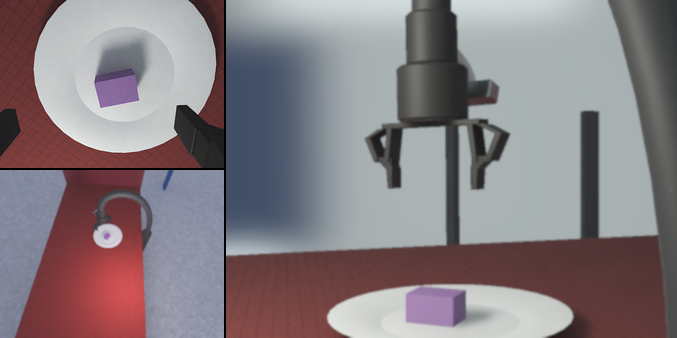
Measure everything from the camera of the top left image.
### How far would my fingertips travel in a straight line to get to the block?
0.11 meters.

